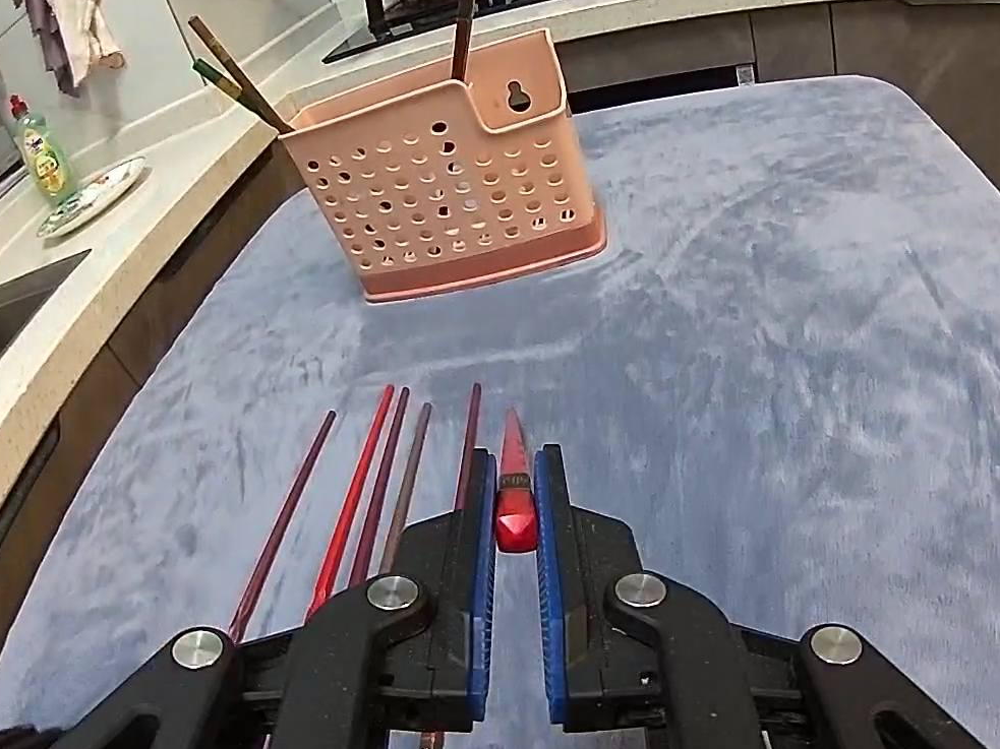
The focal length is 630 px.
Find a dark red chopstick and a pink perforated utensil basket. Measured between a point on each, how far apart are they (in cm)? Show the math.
Dark red chopstick: pixel (290, 504), depth ≈ 33.2 cm
Pink perforated utensil basket: pixel (443, 183), depth ≈ 39.6 cm
Difference across the image ≈ 20.9 cm
Depth difference = 39.6 - 33.2 = 6.4 cm
Total distance = √(difference across the image² + depth difference²) = √(20.9² + 6.4²) = 21.9 cm
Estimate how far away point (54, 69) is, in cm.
81.4
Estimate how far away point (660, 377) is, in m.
0.32
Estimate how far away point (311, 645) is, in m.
0.06
